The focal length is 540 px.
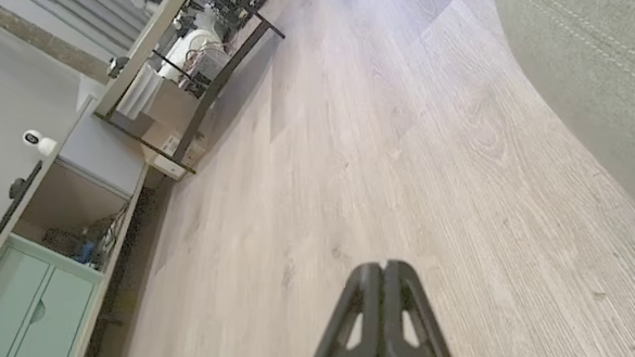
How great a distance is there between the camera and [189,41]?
3.277 meters

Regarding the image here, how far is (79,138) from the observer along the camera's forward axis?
238.6 centimetres

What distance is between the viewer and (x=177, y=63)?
3.064 m

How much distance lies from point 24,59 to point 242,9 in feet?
4.090

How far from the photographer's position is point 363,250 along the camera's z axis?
102.5 centimetres

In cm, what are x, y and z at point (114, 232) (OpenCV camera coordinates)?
(-78.9, 21.9, 224.6)

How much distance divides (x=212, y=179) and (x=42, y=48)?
4.406ft

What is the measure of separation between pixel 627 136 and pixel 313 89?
153.6cm

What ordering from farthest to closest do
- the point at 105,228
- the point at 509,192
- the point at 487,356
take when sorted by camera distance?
the point at 105,228 > the point at 509,192 > the point at 487,356

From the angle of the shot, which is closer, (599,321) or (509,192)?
(599,321)

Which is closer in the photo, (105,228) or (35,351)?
(35,351)

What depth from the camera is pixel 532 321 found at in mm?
632

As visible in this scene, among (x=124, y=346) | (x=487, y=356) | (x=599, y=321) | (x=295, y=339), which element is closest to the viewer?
(x=599, y=321)

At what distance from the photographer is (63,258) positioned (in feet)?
6.342

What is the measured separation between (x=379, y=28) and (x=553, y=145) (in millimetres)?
921

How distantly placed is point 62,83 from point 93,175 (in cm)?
112.0

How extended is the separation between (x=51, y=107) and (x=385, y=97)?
7.463 ft

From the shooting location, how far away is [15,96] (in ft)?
9.471

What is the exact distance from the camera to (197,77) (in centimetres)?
294.3

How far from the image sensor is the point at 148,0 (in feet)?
10.943

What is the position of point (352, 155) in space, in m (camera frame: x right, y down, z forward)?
(0.085, -0.051, 1.284)

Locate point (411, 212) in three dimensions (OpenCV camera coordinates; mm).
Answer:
(169, 62, 956)

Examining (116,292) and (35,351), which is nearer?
(35,351)
